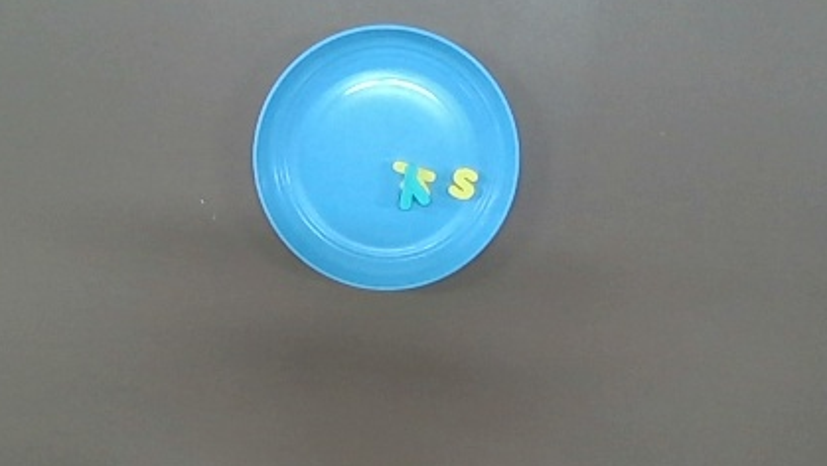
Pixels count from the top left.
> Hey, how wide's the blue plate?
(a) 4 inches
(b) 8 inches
(b)
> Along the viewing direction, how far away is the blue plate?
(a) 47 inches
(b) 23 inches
(b)
